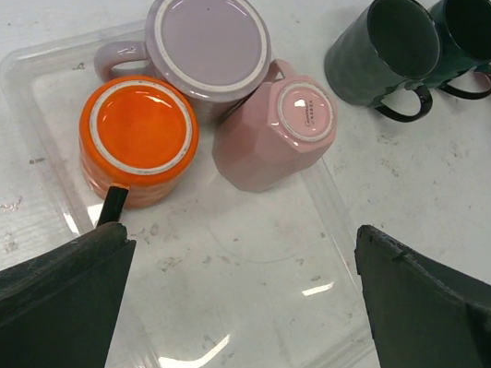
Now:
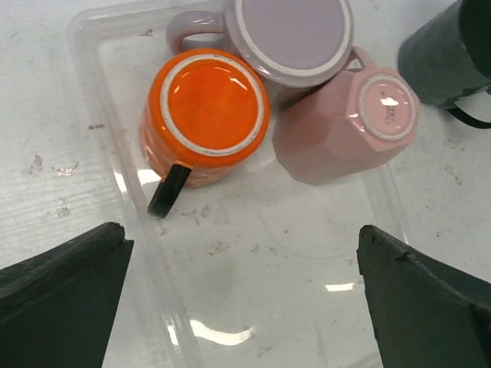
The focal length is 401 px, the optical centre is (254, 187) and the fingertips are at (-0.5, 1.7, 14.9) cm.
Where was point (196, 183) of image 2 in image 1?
[141, 203]
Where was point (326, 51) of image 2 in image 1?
[246, 66]
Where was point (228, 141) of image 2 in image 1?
[160, 159]
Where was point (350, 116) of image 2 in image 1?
[272, 124]
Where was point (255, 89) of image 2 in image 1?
[181, 108]
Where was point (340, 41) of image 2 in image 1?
[258, 56]
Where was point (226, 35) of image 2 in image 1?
[150, 61]
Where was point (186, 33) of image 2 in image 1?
[113, 63]
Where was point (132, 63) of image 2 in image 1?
[67, 96]
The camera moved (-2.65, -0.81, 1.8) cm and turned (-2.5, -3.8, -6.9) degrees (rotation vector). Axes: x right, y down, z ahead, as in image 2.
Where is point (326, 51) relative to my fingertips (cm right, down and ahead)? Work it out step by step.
In image 1: (246, 66)
Lens distortion: small
Corrected for the turn = (246, 66) rotated by (2.5, 3.8, 6.9) degrees = (289, 48)
Shift in x = 289 - 326 = -37 px
Pixels from centre = 289 - 254 = 35 px
Depth = (focal length × move right - pixels from centre × move ahead) / shift = (401 × (-2.65) - 35 × 1.8) / (-37) = (-1062.65 - 63) / (-37) = -1125.65 / (-37) = 30.4 cm
Right of the camera = (x - centre x) × depth / focal length = (326 - 254) × 30.4 / 401 = 5.5 cm
Down from the camera = (y - centre y) × depth / focal length = (51 - 187) × 30.4 / 401 = -10.3 cm
From the fingertips = (right, down, depth) - fingertips = (5.5, -10.3, 30.4) - (-0.5, 1.7, 14.9) = (6.0, -12.0, 15.5) cm
Would closing now pinch that exact spot? no
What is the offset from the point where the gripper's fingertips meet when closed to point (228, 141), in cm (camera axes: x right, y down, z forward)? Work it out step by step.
In image 1: (160, 159)
Lens distortion: small
Corrected for the turn = (160, 159) rotated by (2.5, 3.8, 6.9) degrees = (192, 132)
Shift in x = 192 - 228 = -36 px
Pixels from centre = 192 - 254 = -62 px
Depth = (focal length × move right - pixels from centre × move ahead) / shift = (401 × (-2.65) - (-62) × 1.8) / (-36) = (-1062.65 - (-111.6)) / (-36) = -951.05 / (-36) = 26.4 cm
Right of the camera = (x - centre x) × depth / focal length = (228 - 254) × 26.4 / 401 = -1.7 cm
Down from the camera = (y - centre y) × depth / focal length = (141 - 187) × 26.4 / 401 = -3.0 cm
From the fingertips = (right, down, depth) - fingertips = (-1.7, -3.0, 26.4) - (-0.5, 1.7, 14.9) = (-1.2, -4.7, 11.5) cm
Would closing now pinch that exact spot? no
